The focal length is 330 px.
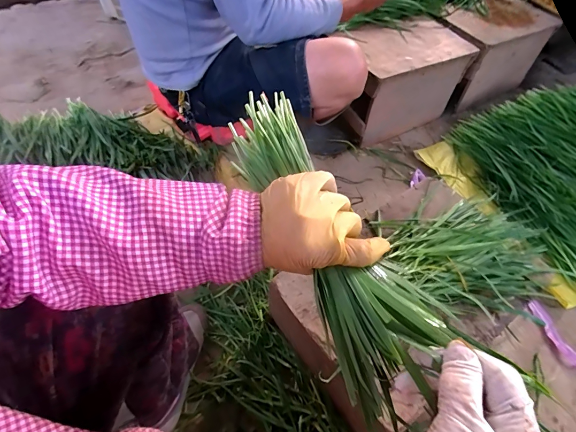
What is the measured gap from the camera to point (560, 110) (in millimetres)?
1003

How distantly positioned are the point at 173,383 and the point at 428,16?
124.6cm

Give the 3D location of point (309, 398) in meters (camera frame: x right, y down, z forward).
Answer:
(0.042, 0.347, 0.633)

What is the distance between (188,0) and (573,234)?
3.340ft

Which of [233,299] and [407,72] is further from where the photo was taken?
[407,72]

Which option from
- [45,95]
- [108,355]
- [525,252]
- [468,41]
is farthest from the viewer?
[45,95]

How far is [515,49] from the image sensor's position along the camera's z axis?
3.382 feet

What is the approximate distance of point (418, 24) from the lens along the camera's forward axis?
1.031 meters

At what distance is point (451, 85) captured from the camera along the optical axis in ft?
3.395

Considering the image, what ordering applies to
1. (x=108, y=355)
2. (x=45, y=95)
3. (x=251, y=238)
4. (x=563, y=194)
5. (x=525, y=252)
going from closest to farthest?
1. (x=251, y=238)
2. (x=108, y=355)
3. (x=525, y=252)
4. (x=563, y=194)
5. (x=45, y=95)

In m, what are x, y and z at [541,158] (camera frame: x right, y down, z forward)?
(0.690, -0.156, 0.900)

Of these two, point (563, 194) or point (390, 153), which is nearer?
point (563, 194)

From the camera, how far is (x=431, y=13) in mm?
1086

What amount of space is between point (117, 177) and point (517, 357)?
82.0cm

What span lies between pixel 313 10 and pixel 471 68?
646 mm

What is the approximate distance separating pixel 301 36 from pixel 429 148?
23.41 inches

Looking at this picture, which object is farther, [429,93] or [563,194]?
[429,93]

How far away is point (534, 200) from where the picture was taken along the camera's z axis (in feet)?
2.820

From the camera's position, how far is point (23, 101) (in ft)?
3.647

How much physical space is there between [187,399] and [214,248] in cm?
50.1

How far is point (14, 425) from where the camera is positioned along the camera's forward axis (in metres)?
0.289

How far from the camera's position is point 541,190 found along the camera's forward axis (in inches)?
34.10

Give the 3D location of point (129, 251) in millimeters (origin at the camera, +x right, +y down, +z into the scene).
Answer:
(-129, 29, 274)
